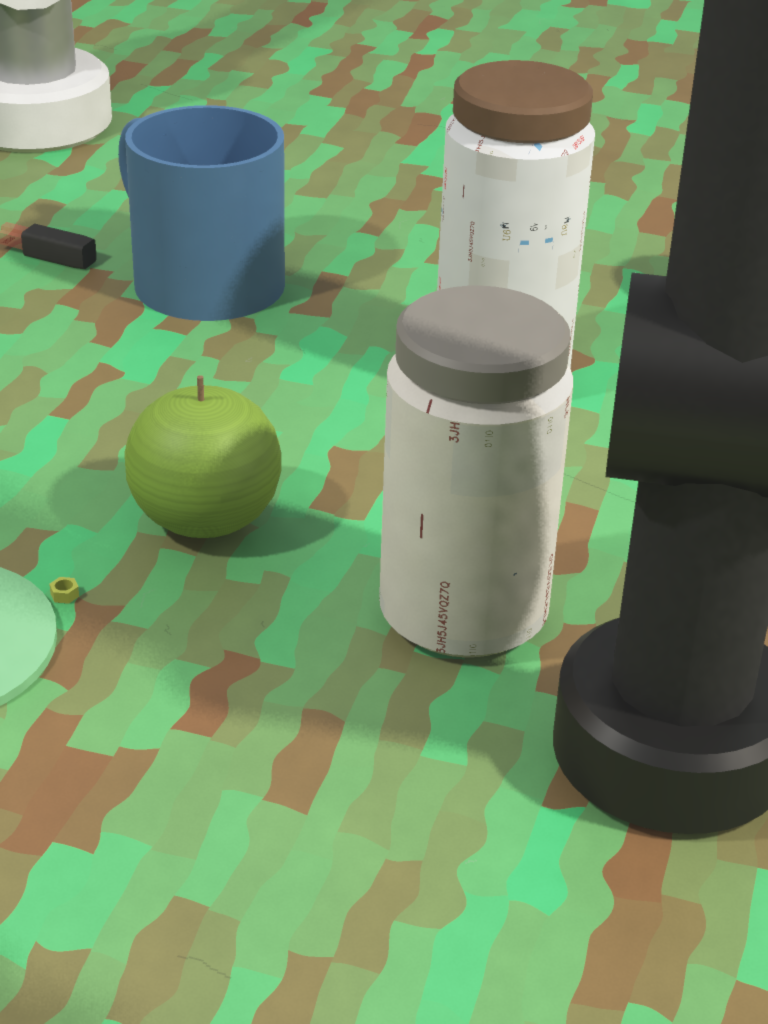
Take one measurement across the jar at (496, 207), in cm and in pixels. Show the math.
Real size ~ 6.1 cm
Opposite edges: (442, 202), (585, 217)
Size in pixels = sqrt((585 - 442)**2 + (217 - 202)**2) = 144 px
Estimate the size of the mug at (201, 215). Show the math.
Real size ~ 10.9 cm
Opposite edges: (200, 105), (203, 320)
Size in pixels = sqrt((203 - 200)**2 + (320 - 105)**2) = 215 px
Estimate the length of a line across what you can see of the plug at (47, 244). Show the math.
Real size ~ 1.7 cm
Opposite edges: (44, 260), (52, 228)
Size in pixels = sqrt((52 - 44)**2 + (260 - 228)**2) = 33 px
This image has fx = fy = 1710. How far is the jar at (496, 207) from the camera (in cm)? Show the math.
Distance from the camera = focal length * real size / size in pixels = 1710 * 6.1 / 144 = 72.4 cm
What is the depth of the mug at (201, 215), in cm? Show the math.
Distance from the camera = focal length * real size / size in pixels = 1710 * 10.9 / 215 = 86.7 cm
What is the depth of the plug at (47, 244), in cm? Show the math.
Distance from the camera = focal length * real size / size in pixels = 1710 * 1.7 / 33 = 88.1 cm
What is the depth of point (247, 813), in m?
0.557
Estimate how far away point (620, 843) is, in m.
0.551
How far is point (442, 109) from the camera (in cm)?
105.4
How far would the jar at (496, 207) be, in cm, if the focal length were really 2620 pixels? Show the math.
Distance from the camera = focal length * real size / size in pixels = 2620 * 6.1 / 144 = 111.0 cm
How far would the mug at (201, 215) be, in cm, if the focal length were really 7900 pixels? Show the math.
Distance from the camera = focal length * real size / size in pixels = 7900 * 10.9 / 215 = 400.5 cm
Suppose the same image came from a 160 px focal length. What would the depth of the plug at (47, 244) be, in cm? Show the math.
Distance from the camera = focal length * real size / size in pixels = 160 * 1.7 / 33 = 8.2 cm
